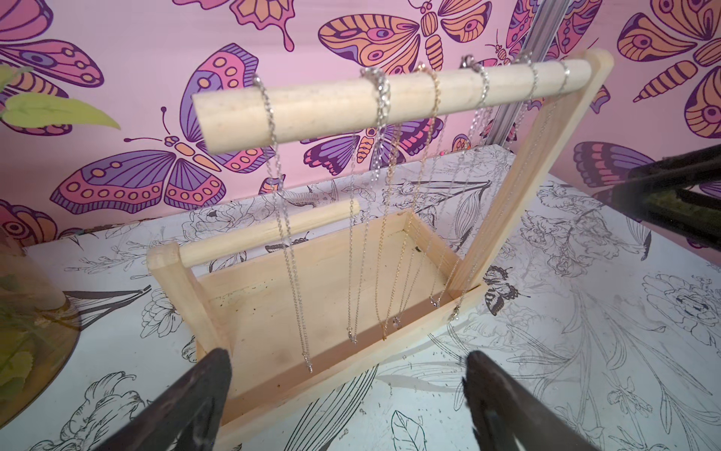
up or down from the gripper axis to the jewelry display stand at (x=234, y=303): Down
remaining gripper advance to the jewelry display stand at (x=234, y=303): 16.2 centimetres
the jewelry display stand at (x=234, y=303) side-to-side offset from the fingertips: Left by 13.3 centimetres
